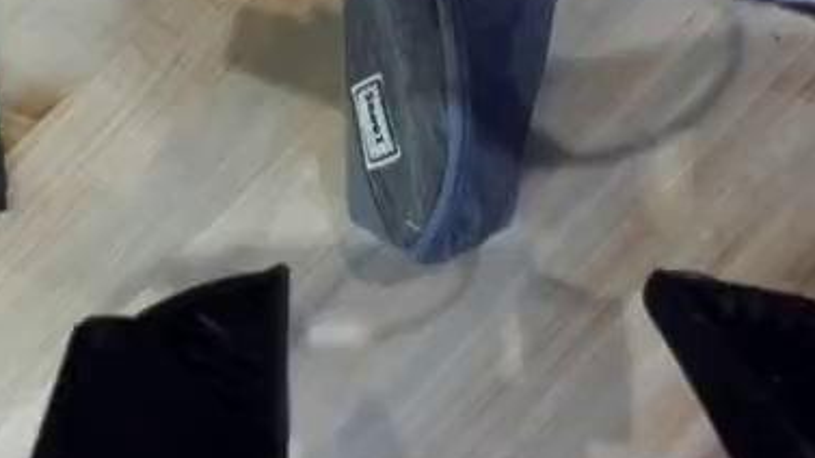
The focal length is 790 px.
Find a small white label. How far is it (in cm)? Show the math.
Position in the image: (368, 91)
Endpoints: (365, 78), (384, 165)
Span in pixels = sqrt((384 - 365)^2 + (165 - 78)^2) = 89 px
True span ≈ 3.7 cm
Depth = focal length * true span / span in pixels = 790 * 3.7 / 89 = 32.8 cm
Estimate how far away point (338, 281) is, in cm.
36.3
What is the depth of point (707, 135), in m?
0.371
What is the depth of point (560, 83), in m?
0.374
